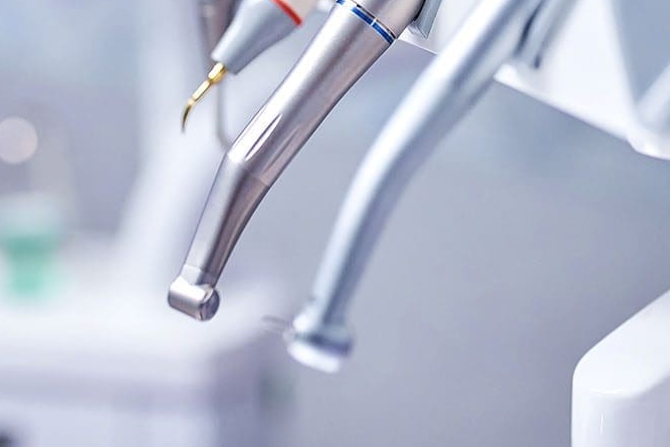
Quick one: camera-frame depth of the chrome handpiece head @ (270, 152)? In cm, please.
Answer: About 42.8 centimetres.
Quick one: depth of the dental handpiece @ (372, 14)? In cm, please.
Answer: About 43.3 centimetres.
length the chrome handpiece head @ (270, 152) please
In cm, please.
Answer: About 9.1 centimetres.
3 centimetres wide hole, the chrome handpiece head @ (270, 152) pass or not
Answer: Yes.
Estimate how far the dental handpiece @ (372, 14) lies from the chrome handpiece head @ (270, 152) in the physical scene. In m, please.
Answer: About 0.045 metres.
